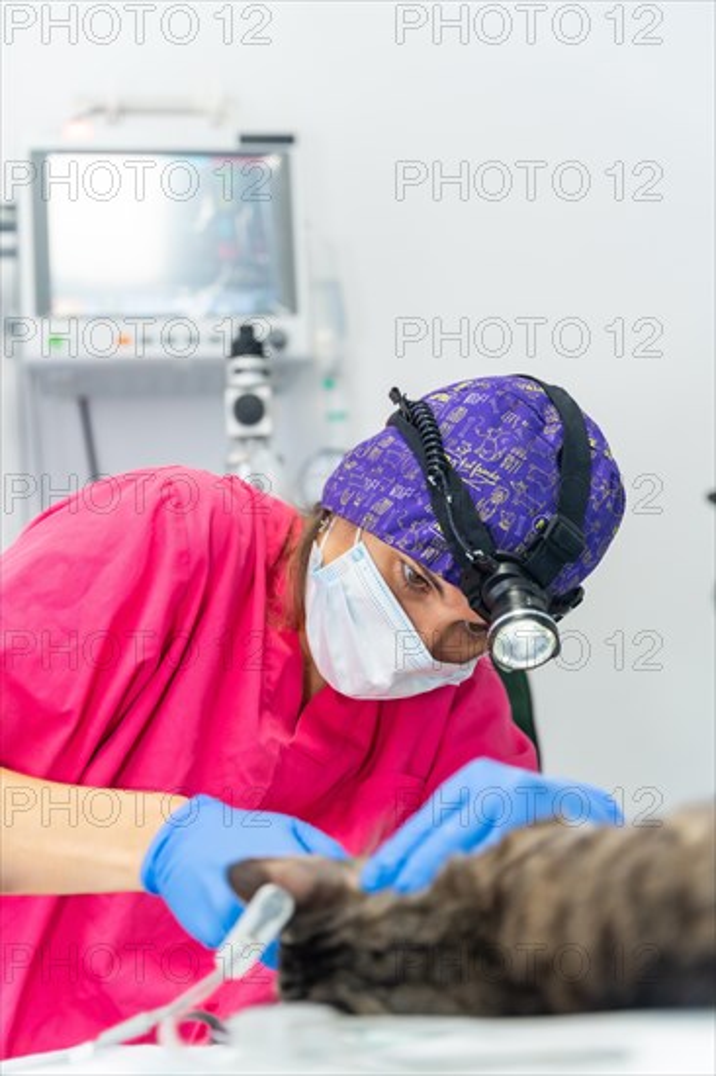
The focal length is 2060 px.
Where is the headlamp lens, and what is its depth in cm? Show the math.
Position in the image: (523, 642)
Edges: (490, 644), (558, 640)
Span in the image = √((558 − 490)² + (644 − 640)²) = 68 px
Actual span ≈ 4.6 cm
Distance = focal length × actual span ÷ span in the image = 2060 × 4.6 ÷ 68 = 139.4 cm
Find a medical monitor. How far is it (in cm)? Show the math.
Position in the image: (167, 237)
Edges: (34, 225), (294, 249)
Span in the image = √((294 − 34)² + (249 − 225)²) = 261 px
Actual span ≈ 30.5 cm
Distance = focal length × actual span ÷ span in the image = 2060 × 30.5 ÷ 261 = 240.7 cm
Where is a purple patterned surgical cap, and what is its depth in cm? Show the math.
Position in the image: (490, 470)
Edges: (325, 486), (619, 474)
Span in the image = √((619 − 325)² + (486 − 474)²) = 294 px
Actual span ≈ 21.9 cm
Distance = focal length × actual span ÷ span in the image = 2060 × 21.9 ÷ 294 = 153.4 cm
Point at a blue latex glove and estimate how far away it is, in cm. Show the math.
Position in the image: (478, 820)
Edges: (364, 863), (591, 785)
Span in the image = √((591 − 364)² + (863 − 785)²) = 240 px
Actual span ≈ 14.4 cm
Distance = focal length × actual span ÷ span in the image = 2060 × 14.4 ÷ 240 = 123.6 cm
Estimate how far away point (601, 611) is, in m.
2.597
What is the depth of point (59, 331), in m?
2.352
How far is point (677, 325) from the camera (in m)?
2.622
